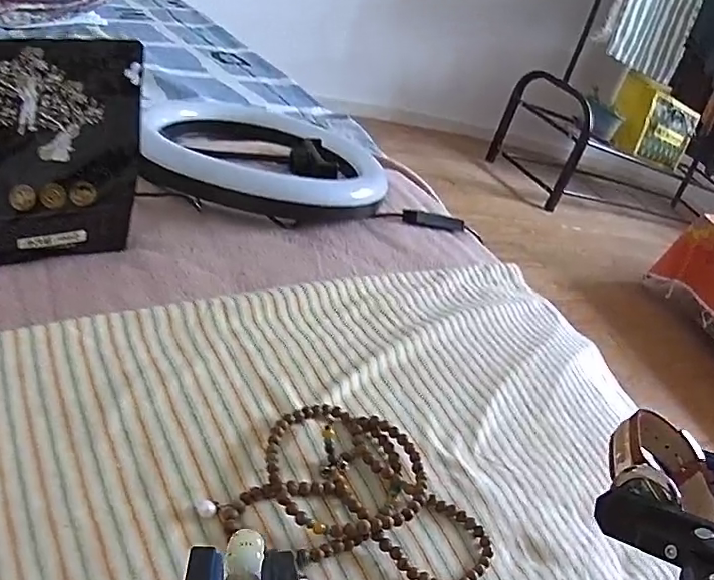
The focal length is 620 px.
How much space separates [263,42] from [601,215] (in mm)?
1278

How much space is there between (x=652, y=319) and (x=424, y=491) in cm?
147.0

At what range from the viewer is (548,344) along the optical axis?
1.599ft

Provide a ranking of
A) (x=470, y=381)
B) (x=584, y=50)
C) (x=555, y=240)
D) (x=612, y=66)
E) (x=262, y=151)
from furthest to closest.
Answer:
(x=612, y=66), (x=584, y=50), (x=555, y=240), (x=262, y=151), (x=470, y=381)

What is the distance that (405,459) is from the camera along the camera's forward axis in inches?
13.17

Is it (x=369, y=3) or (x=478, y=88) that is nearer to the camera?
(x=369, y=3)

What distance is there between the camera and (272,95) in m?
0.889

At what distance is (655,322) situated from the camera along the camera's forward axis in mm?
1536

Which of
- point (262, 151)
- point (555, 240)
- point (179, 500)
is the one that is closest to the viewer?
point (179, 500)

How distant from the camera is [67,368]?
0.302 meters

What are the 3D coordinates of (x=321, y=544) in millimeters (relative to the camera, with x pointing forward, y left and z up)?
(269, 14, -117)

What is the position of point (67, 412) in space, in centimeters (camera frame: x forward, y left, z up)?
(27.9, 14.3, -5.8)

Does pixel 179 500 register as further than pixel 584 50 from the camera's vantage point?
No

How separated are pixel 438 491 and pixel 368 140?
0.577m

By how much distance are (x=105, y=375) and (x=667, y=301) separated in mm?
1740

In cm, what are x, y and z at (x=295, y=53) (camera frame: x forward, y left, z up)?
(177.2, 15.7, 72.0)

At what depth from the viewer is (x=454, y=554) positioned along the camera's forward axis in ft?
0.958

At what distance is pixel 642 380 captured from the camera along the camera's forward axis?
1.246 m

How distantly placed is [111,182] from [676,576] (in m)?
0.450

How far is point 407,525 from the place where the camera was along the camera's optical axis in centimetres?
29.6

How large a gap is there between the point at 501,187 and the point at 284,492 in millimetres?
1764

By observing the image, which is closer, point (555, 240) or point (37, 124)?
point (37, 124)

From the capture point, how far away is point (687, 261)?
1565 mm
